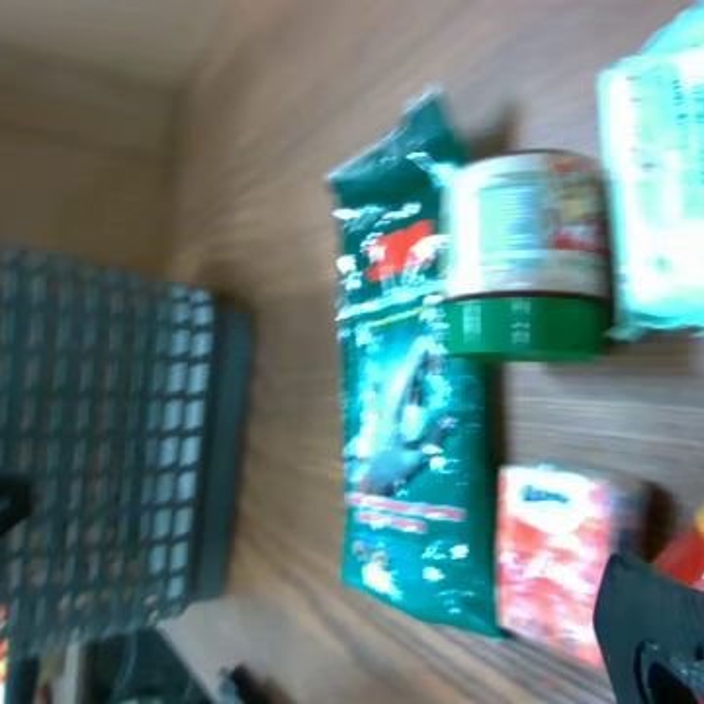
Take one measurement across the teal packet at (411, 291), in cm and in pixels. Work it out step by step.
Physical span ≈ 29.0 cm
Edges: (405, 113), (422, 619)
Span in pixels = √((422 - 405)² + (619 - 113)²) = 506 px
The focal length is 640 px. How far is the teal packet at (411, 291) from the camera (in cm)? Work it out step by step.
Distance from the camera = focal length × physical span / span in pixels = 640 × 29.0 / 506 = 36.7 cm
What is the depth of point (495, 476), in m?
0.328
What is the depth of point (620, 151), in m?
0.245
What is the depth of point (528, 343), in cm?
25.1
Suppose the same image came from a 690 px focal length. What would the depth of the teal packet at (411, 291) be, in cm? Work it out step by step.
Distance from the camera = focal length × physical span / span in pixels = 690 × 29.0 / 506 = 39.5 cm
